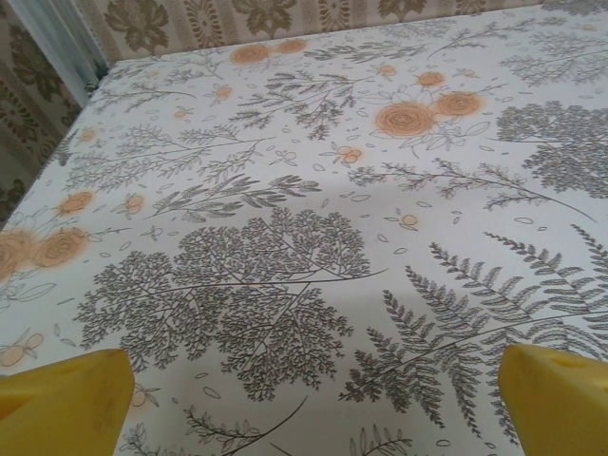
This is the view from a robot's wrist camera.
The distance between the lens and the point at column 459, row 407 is 144 millimeters.
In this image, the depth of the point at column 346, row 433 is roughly 144 millimeters.
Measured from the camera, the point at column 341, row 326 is 171 millimeters away.
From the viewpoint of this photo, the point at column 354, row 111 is 274 millimeters away.
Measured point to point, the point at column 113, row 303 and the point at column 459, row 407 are 174 millimeters apart.
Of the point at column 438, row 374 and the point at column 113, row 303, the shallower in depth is the point at column 438, row 374.
